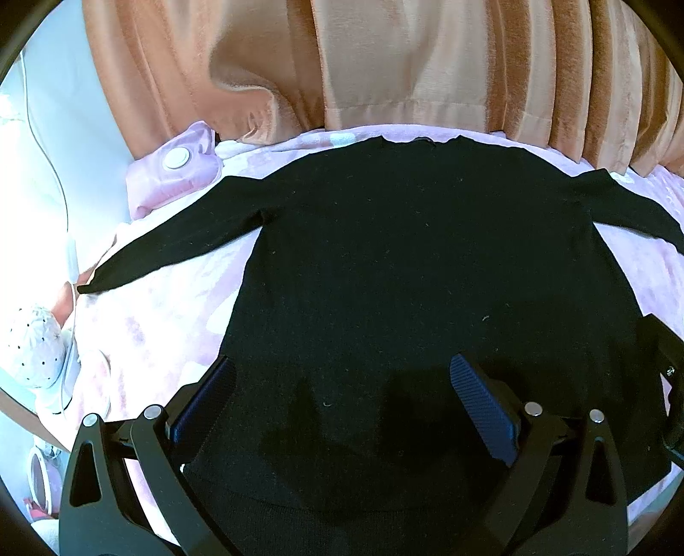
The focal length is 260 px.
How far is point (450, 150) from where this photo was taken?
0.36m

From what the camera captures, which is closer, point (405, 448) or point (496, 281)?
point (405, 448)

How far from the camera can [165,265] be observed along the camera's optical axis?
293 mm

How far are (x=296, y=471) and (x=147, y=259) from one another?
0.34 meters

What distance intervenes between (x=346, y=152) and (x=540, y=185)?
0.30m

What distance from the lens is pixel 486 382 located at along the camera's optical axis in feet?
0.28

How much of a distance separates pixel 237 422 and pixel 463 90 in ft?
1.75

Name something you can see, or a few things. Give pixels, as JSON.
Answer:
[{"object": "pale wall", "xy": [64, 128]}]

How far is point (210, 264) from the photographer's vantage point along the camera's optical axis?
0.916ft

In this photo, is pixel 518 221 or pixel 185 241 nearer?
pixel 518 221

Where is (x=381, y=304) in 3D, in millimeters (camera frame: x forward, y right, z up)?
(207, 32, -20)

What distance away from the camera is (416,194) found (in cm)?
29.7

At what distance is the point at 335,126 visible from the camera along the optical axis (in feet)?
1.37

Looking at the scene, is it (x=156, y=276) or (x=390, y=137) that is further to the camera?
(x=390, y=137)

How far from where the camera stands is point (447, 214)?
26.5 centimetres

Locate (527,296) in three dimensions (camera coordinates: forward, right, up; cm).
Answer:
(18.6, 16.1, -1.5)

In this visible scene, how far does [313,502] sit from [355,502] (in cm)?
2.5

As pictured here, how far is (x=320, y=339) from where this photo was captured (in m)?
0.20
